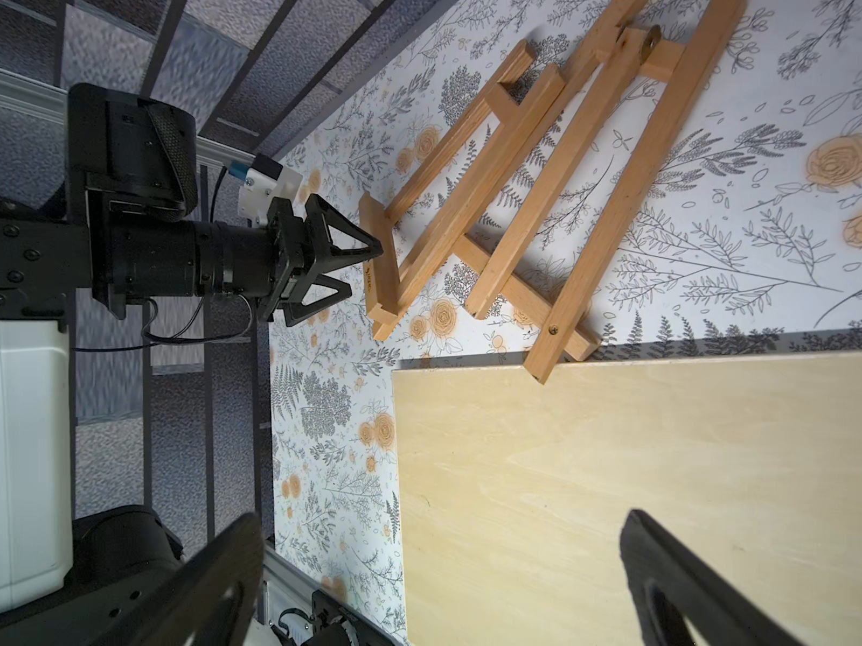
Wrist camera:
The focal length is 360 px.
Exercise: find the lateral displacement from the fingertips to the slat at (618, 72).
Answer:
127 millimeters right to line up with the slat at (618, 72).
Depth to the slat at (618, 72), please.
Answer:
It's 261 millimeters away.
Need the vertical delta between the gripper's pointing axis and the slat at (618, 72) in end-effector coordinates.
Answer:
It's 124 millimeters up.
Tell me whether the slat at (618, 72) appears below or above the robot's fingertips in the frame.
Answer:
The slat at (618, 72) appears above the robot's fingertips in the frame.
